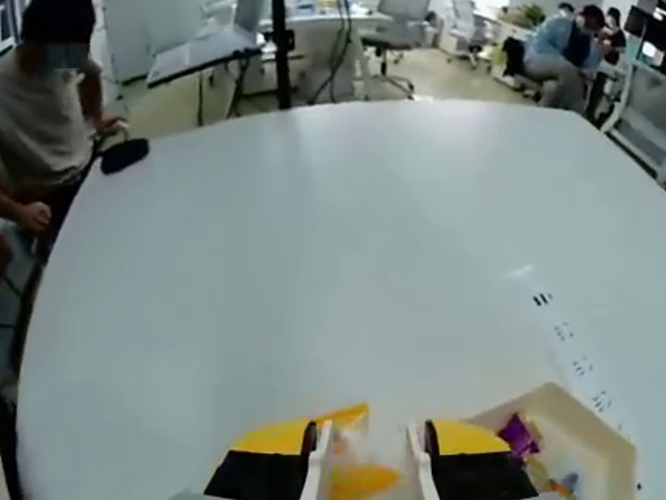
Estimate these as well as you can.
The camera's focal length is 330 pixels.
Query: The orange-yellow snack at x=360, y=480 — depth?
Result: 7.2 in
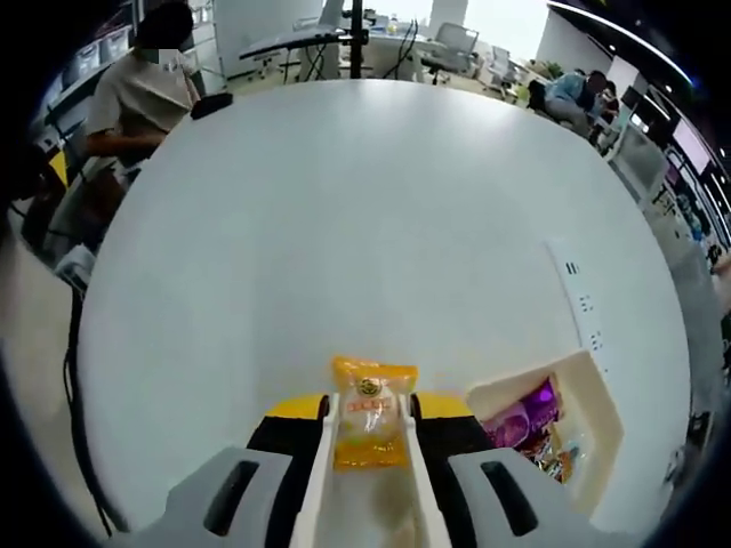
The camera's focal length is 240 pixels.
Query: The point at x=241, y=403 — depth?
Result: 5.1 in
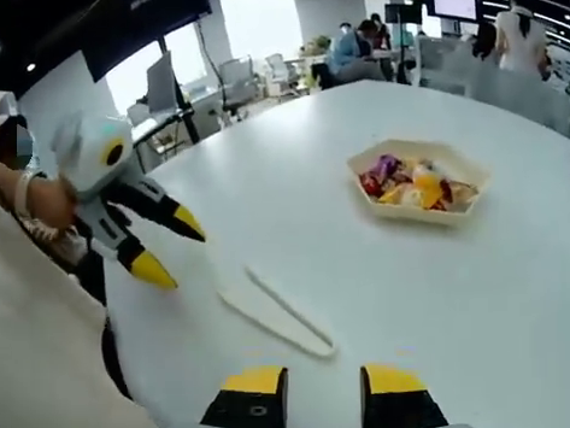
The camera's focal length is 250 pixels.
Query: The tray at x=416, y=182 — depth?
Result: 11.5 in
